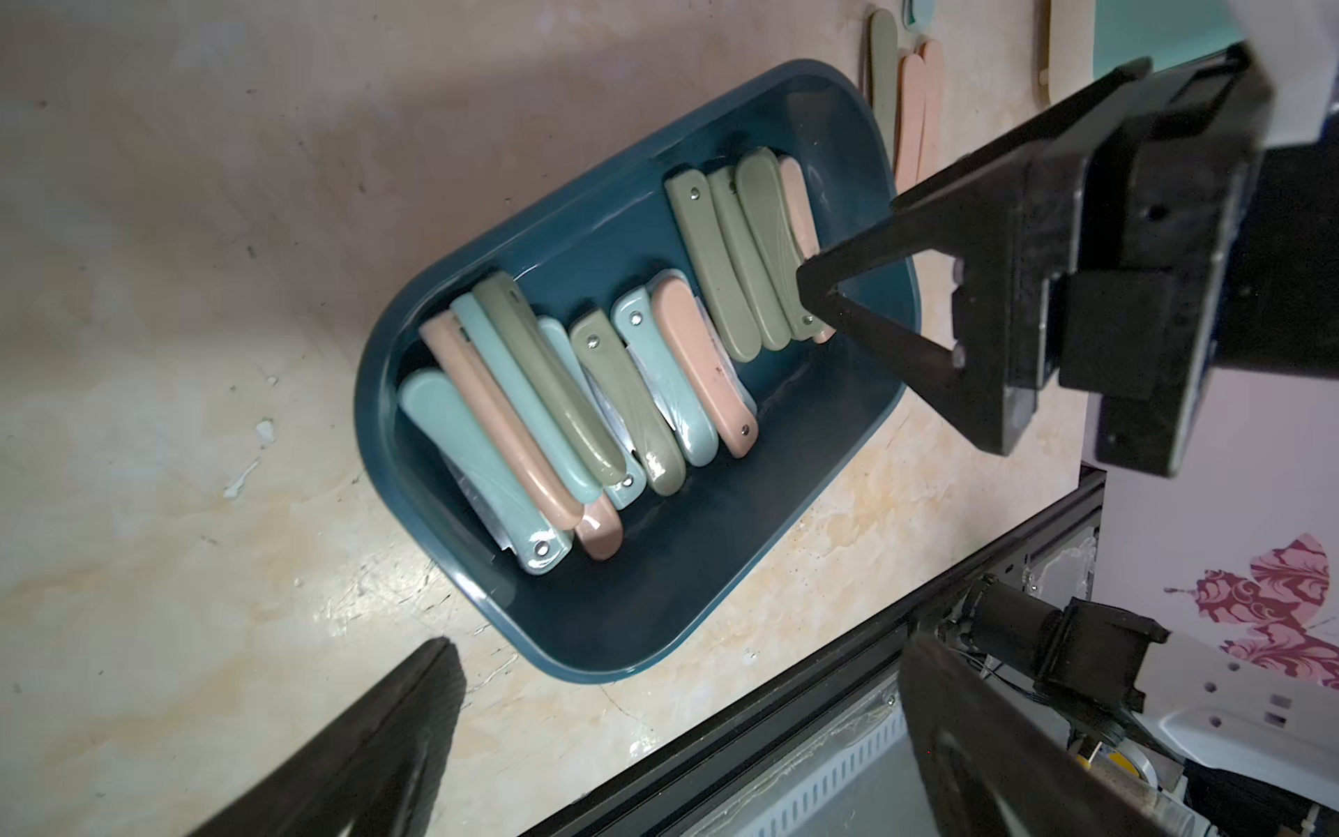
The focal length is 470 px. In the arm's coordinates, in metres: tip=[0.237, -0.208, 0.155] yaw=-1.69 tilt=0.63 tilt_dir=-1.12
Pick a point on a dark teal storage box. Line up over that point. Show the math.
Dark teal storage box: pixel (593, 620)
Where the gripper would land: (530, 505)
Gap right in the picture ≈ 0.021 m
Gap up in the picture ≈ -0.047 m
Picture right, in the arm's axes = (cos(yaw), sin(yaw)) = (cos(-1.69), sin(-1.69)) = (-0.119, -0.993)
Picture up, in the arm's axes = (-sin(yaw), cos(yaw)) = (0.993, -0.119)
Move = gap right * picture right + gap up * picture up = 0.021 * (-0.119, -0.993) + (-0.047) * (0.993, -0.119) = (-0.049, -0.015) m
Goal = tip + move = (0.237, -0.208) + (-0.049, -0.015) = (0.188, -0.223) m
Distance to move = sqrt((-0.049)^2 + (-0.015)^2) = 0.051 m
Already lined up (within 0.02 m)? 0.051 >= 0.02, so no
